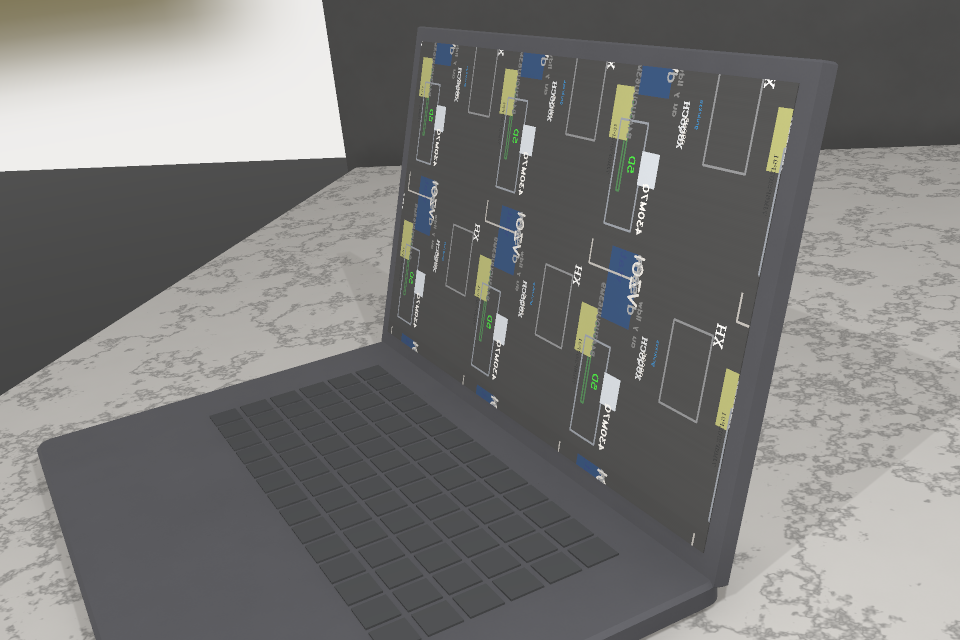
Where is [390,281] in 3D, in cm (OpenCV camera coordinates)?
(-6.0, -2.6, 69.4)

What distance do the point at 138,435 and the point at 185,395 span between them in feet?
0.26

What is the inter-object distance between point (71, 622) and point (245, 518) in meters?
0.09

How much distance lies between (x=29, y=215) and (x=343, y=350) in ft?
14.16

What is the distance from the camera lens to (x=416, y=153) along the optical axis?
2.160 ft

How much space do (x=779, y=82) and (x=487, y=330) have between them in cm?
23.9

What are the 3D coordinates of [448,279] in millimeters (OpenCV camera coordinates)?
(-19, -24, 621)

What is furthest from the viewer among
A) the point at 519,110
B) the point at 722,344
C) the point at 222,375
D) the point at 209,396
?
the point at 222,375

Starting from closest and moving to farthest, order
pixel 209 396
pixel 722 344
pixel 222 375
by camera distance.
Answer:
pixel 722 344 → pixel 209 396 → pixel 222 375

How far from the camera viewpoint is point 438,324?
632mm

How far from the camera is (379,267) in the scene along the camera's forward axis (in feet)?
2.95

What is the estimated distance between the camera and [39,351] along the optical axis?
9.677ft

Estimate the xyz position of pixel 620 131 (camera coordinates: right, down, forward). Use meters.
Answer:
(0.064, -0.086, 0.474)

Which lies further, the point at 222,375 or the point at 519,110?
the point at 222,375

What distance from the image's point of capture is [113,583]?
18.36 inches

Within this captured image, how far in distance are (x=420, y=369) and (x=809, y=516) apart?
0.27 m

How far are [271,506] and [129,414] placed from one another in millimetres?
196

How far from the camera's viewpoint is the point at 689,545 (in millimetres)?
435

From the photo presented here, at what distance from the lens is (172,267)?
11.791 feet

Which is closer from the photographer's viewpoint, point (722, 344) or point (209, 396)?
point (722, 344)

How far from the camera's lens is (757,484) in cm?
51.0

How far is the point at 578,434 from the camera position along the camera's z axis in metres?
0.50
